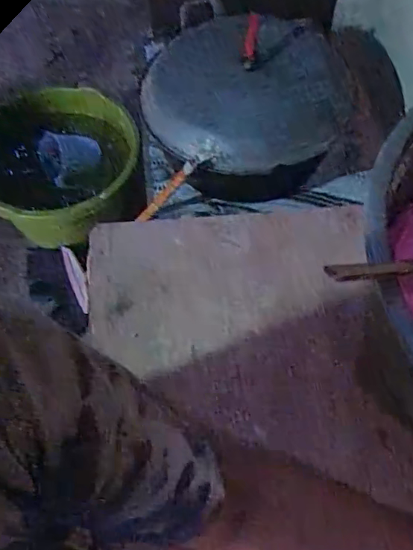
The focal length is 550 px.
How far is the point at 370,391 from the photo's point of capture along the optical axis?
1.767 ft

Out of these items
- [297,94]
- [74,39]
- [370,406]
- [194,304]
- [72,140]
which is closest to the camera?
[370,406]

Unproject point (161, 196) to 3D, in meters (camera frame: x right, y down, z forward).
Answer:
(-0.111, -0.193, 1.358)

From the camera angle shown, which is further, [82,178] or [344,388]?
[82,178]

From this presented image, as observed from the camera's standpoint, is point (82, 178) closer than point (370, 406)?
No

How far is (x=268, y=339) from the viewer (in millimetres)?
570

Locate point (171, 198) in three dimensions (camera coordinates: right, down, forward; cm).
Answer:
(-8.5, -18.7, 134.4)

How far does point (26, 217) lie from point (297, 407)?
1214mm

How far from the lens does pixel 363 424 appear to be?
53.6cm

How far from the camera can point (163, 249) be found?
632 mm

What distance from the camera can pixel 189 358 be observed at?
0.575m

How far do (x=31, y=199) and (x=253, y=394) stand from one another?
157.6 cm

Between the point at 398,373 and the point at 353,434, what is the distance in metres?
0.074

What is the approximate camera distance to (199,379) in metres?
0.569

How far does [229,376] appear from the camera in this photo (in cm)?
56.8

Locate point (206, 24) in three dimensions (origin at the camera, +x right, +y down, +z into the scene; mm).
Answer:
(1, -603, 1341)

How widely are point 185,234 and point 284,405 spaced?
22.5cm

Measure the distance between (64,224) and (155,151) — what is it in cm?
35.9

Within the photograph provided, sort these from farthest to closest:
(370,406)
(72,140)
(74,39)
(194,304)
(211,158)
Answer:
(74,39) > (72,140) > (211,158) > (194,304) > (370,406)

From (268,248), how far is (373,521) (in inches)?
12.33

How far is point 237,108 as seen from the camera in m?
1.403

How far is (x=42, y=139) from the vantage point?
73.05 inches

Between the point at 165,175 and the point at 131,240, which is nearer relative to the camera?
the point at 131,240
